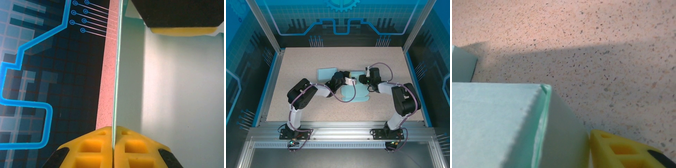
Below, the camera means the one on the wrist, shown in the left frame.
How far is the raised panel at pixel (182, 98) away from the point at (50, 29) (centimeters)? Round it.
45 centimeters.
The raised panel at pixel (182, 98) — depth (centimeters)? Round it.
11 centimeters.
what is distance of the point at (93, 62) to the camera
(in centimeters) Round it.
48 centimeters.
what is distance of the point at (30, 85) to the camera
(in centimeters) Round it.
40 centimeters.
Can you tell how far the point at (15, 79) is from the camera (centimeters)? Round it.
39 centimeters.
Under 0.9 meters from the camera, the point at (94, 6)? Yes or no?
Yes.
